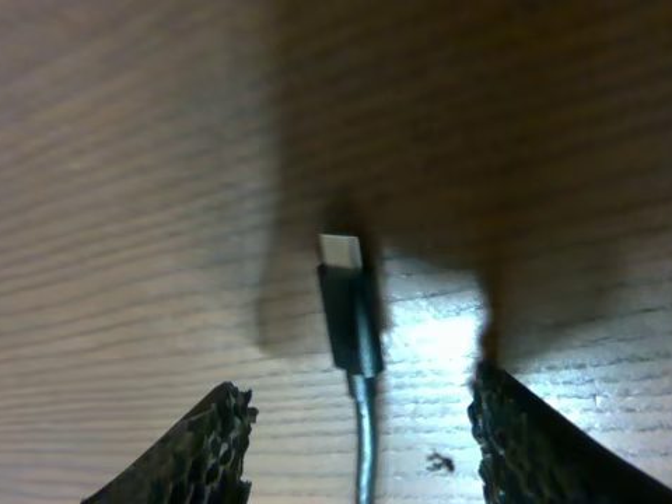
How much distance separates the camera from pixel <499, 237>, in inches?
3.2in

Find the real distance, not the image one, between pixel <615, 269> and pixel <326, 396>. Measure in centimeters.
6.7cm

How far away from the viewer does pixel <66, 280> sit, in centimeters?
11.4cm

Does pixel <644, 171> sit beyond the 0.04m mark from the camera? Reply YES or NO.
YES

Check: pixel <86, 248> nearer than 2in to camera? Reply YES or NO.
NO

